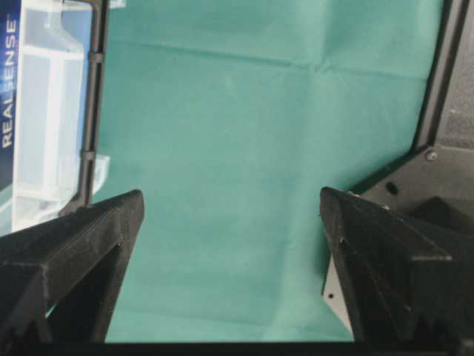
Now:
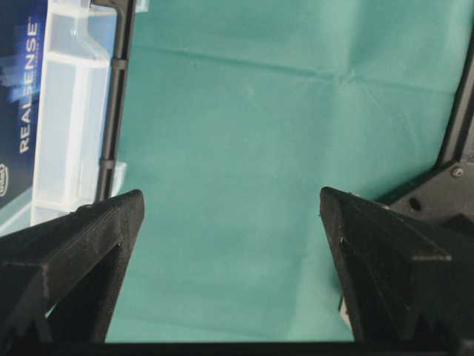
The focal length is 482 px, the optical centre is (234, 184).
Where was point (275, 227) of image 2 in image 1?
[258, 215]
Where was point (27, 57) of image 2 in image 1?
[7, 53]
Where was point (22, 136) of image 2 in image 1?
[4, 131]
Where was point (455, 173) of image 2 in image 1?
[430, 157]
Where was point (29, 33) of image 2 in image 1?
[8, 30]
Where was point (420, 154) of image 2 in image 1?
[395, 140]
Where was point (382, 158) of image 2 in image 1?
[359, 145]
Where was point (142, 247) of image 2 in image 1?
hidden
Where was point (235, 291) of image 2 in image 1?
[220, 280]
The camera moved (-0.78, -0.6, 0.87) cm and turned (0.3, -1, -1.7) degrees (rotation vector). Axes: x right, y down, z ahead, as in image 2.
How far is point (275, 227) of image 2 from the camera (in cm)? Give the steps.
Same point in image 1: (258, 215)
Lens distortion: small
Corrected for the turn = (258, 215) rotated by (-0.3, 1, 1.7) degrees = (265, 218)
Parallax in x = 265 - 275 = -10 px
Pixels from centre = 265 - 234 = 31 px
Depth = (focal length * move right - pixels from centre * move ahead) / parallax = (482 * (-0.78) - 31 * 0.87) / (-10) = (-375.96 - 26.97) / (-10) = -402.93 / (-10) = 40.3 cm
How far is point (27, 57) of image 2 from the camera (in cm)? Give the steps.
Same point in image 1: (7, 53)
Lens distortion: small
Corrected for the turn = (7, 53) rotated by (-0.3, 1, 1.7) degrees = (21, 50)
Parallax in y = 50 - 57 = -7 px, too small to triangulate
Depth by eye ~ 28.7 cm
